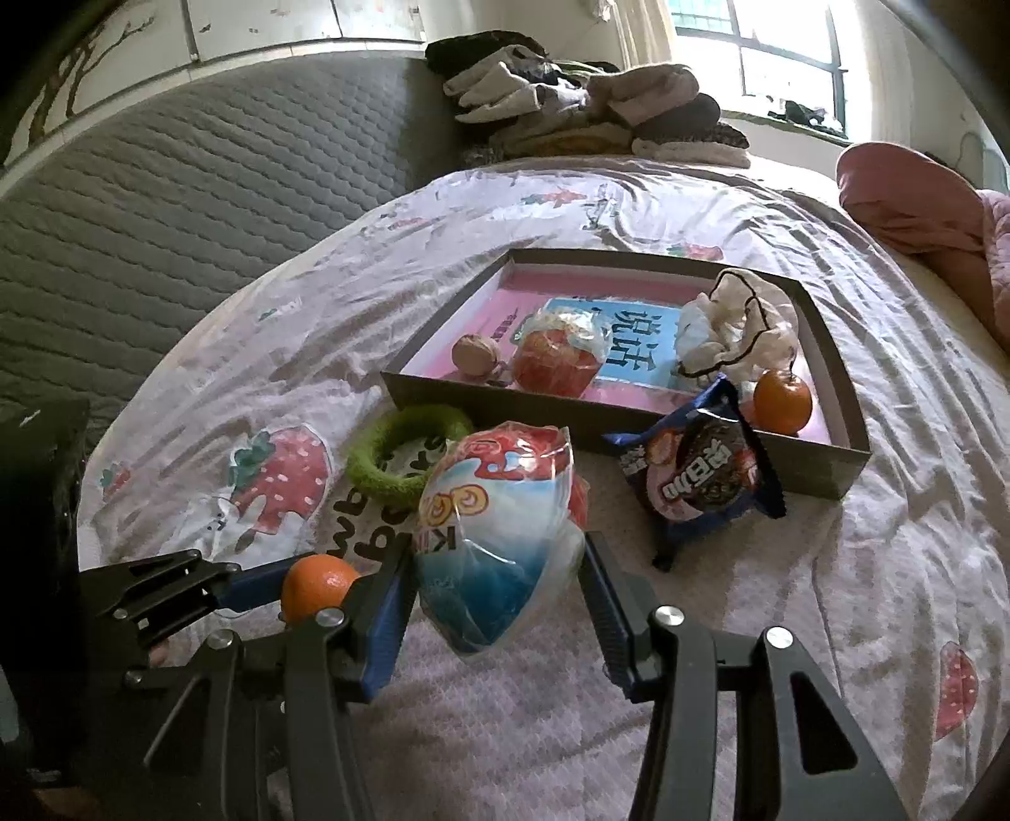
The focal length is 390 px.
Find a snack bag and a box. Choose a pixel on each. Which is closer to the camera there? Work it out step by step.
Snack bag: at (503, 503), depth ≈ 9.2 cm
Box: at (822, 460), depth ≈ 14.5 cm
Depths: 9.2 < 14.5
Closer to the camera: snack bag
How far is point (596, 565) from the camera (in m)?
0.10
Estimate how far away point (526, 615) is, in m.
0.09
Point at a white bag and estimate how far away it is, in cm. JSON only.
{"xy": [734, 348], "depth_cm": 19.2}
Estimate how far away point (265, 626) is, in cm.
16.8
